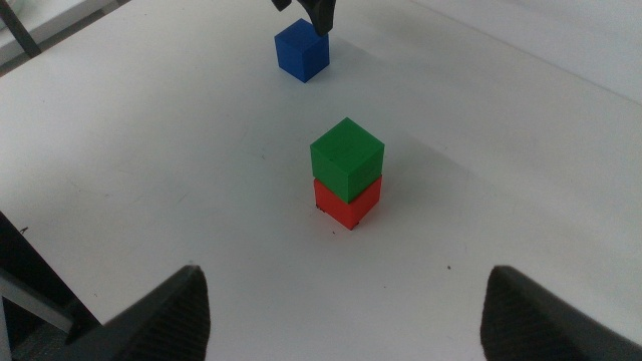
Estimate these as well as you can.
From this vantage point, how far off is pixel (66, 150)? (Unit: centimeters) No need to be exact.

55 cm

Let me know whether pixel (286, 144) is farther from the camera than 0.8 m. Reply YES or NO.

NO

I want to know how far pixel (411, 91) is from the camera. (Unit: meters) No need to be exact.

0.58 m

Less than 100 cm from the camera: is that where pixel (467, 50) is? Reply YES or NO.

YES

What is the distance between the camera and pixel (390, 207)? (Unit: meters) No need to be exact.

0.49 m

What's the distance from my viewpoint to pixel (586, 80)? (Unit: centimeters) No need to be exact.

58 cm

